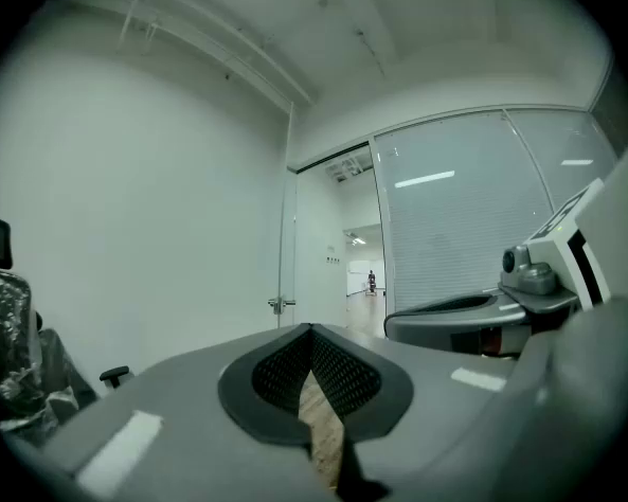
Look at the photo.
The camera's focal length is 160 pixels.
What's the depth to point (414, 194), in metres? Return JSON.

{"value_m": 0.942}

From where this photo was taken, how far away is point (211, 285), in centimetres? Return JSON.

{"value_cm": 107.4}

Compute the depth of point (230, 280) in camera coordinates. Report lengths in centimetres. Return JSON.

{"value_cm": 120.8}

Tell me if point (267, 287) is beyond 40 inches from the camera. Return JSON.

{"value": true}

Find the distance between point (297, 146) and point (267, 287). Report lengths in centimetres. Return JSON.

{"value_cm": 158.0}

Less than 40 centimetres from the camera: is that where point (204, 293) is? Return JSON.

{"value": false}

